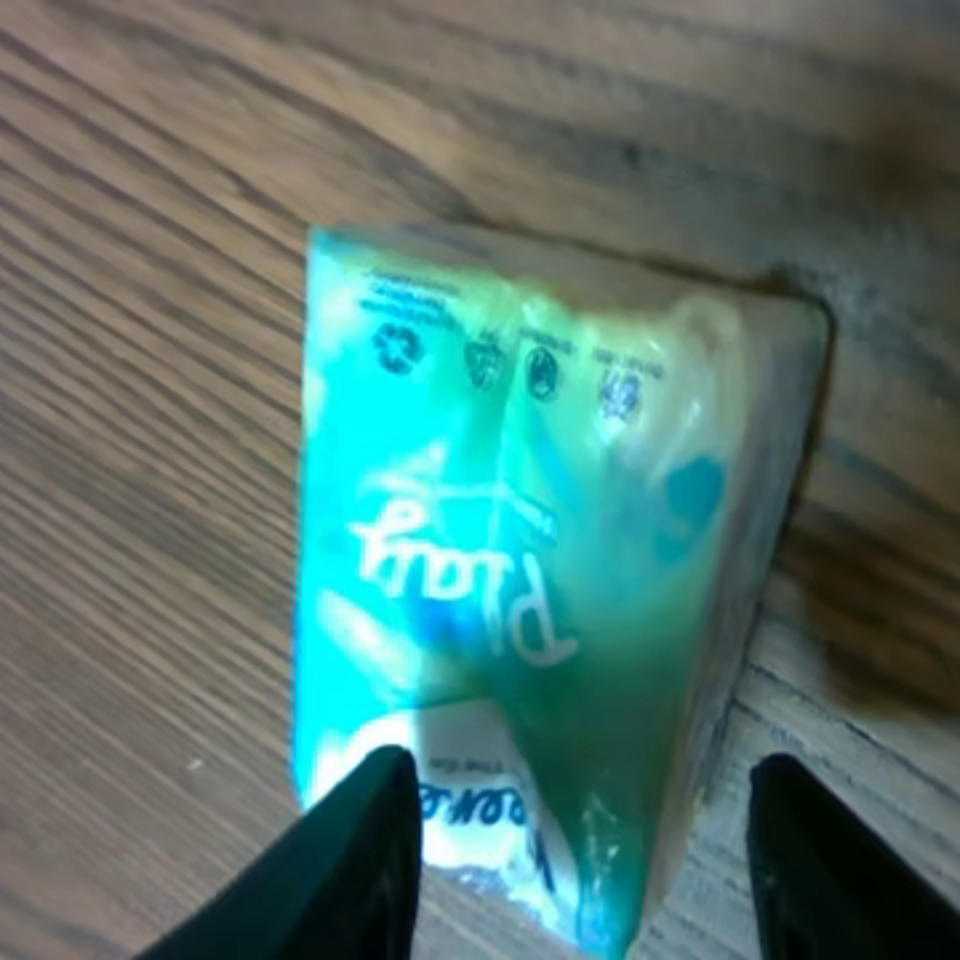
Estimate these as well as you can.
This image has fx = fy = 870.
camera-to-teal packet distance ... 3.0 inches.
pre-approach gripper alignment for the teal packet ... Left: 0.1 inches and up: 1.8 inches.
